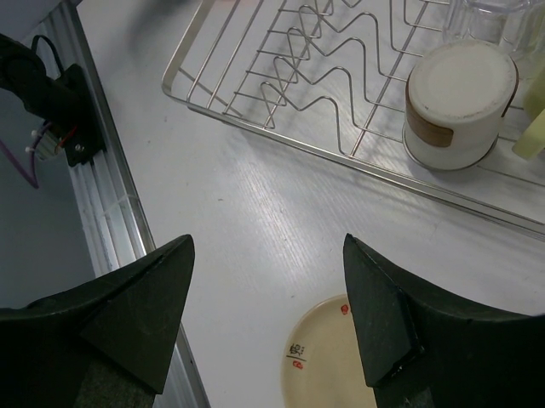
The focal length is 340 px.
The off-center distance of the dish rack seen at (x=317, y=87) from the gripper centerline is 0.05 meters to the right.
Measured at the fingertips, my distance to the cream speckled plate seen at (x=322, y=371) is 0.22 meters.
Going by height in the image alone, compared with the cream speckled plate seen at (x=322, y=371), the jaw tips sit higher.
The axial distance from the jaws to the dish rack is 0.27 meters.
